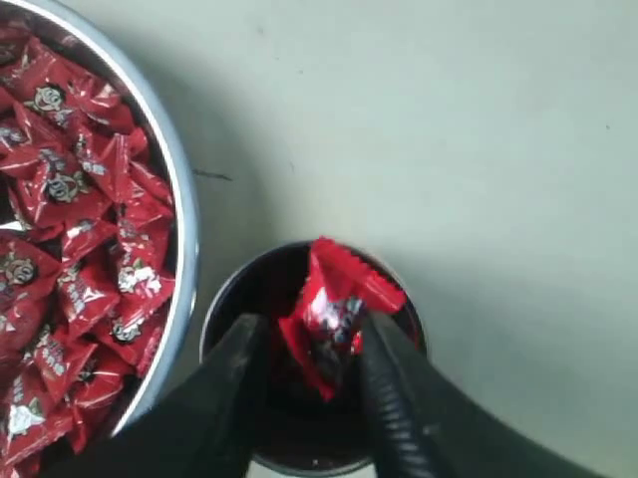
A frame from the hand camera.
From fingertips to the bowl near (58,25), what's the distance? 17.1 centimetres in a straight line.
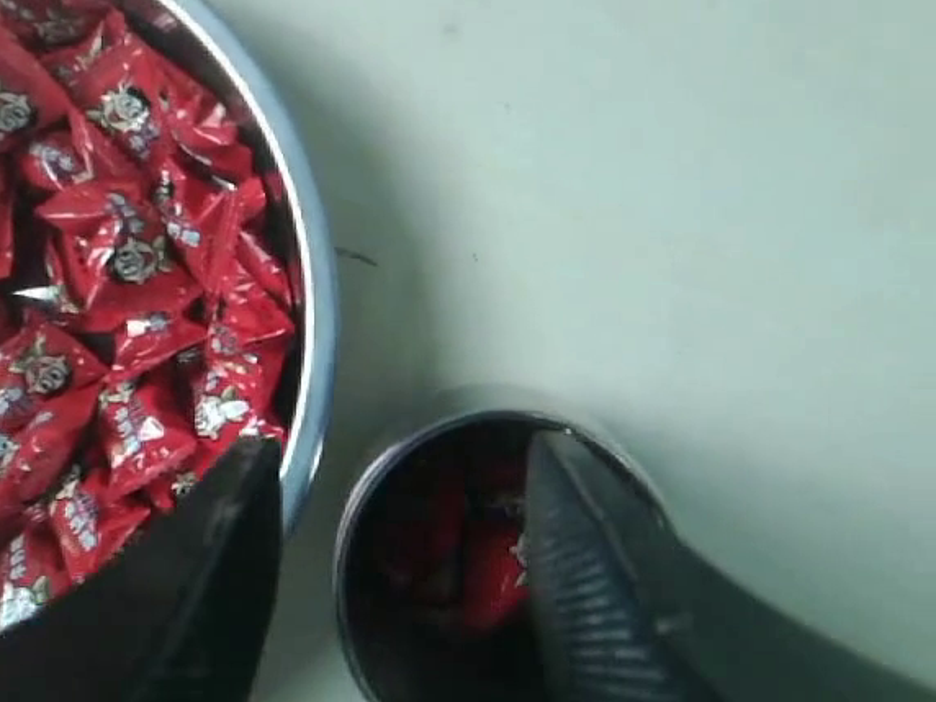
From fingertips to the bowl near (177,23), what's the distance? 14.6 centimetres in a straight line.
